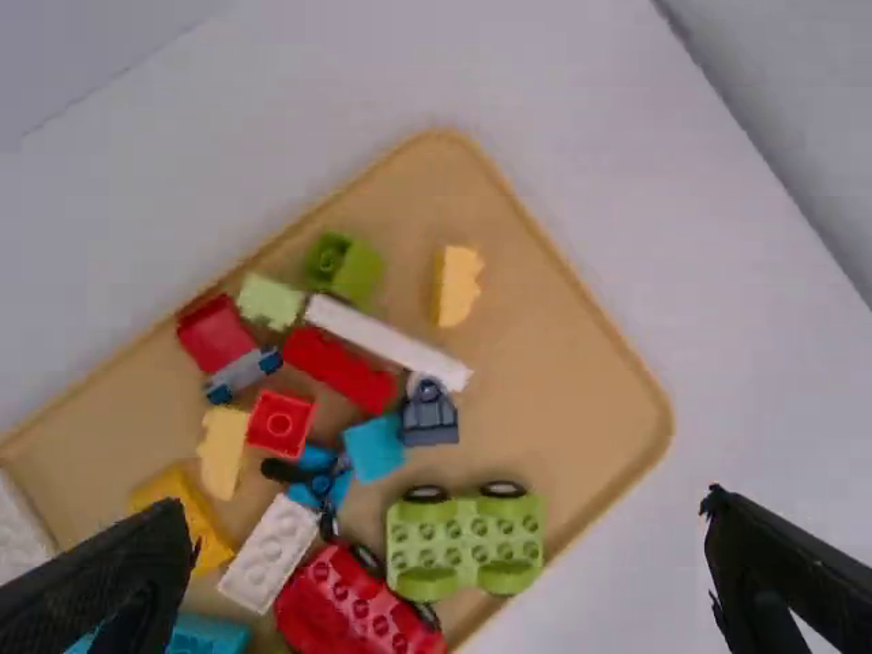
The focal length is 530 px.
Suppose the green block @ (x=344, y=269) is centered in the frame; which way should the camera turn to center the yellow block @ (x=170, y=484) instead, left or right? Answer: Left.
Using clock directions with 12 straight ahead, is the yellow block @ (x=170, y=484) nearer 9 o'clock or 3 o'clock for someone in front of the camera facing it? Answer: 3 o'clock.
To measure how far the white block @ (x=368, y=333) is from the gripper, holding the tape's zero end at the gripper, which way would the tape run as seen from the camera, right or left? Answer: Left.
